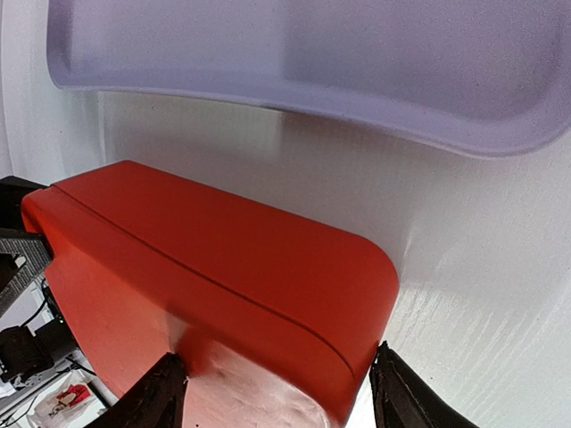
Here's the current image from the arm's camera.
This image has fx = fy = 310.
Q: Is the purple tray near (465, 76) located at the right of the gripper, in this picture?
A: yep
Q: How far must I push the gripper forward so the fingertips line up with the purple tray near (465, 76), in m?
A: approximately 0.02m
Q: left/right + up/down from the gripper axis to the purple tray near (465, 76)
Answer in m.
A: 0.06m to the right, 0.09m up
